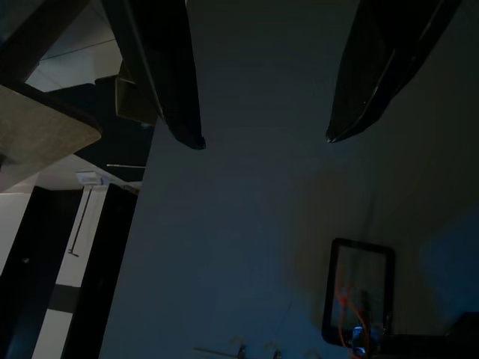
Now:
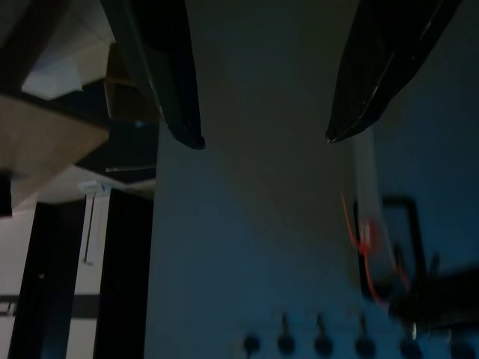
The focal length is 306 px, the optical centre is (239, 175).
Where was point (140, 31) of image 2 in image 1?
on the gripper
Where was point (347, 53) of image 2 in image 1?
on the gripper
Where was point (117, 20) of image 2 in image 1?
on the gripper
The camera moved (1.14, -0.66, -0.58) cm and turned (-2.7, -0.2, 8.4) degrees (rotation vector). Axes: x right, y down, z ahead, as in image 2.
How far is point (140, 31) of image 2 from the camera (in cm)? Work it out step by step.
Same point in image 1: it moves with the camera, so can't triangulate
Depth by eye ≈ 6.2 cm
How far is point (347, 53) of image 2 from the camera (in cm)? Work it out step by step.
Same point in image 1: it moves with the camera, so can't triangulate
Depth by eye ≈ 8.9 cm
